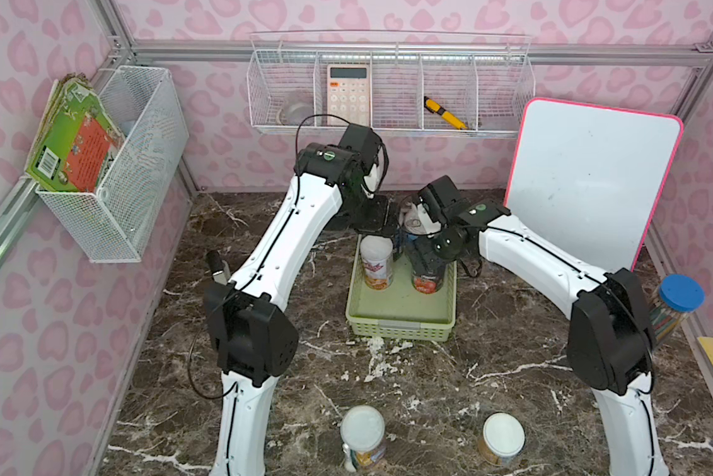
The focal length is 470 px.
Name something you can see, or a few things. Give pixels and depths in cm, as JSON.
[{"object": "blue lid pencil jar", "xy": [680, 295], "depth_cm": 79.6}, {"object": "white lid yellow can", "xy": [363, 427], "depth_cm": 71.7}, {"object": "green red booklet", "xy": [76, 138], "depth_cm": 74.4}, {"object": "yellow black utility knife", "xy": [432, 107], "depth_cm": 100.3}]
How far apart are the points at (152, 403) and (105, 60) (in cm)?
66.3
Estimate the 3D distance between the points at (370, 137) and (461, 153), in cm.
51.2
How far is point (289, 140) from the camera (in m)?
1.166
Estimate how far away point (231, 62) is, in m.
1.009
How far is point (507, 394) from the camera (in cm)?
89.0
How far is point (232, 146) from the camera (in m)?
1.199
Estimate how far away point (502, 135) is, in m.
0.970
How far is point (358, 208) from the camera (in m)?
0.747
